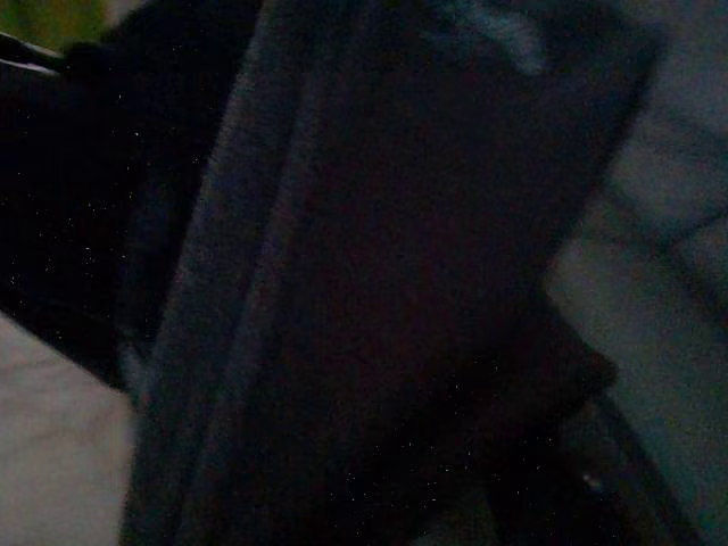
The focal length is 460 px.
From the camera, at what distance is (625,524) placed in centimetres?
8.2

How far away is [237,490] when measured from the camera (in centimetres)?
6.4

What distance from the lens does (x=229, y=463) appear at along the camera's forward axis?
0.222 ft

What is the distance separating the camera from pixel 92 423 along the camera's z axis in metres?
0.649
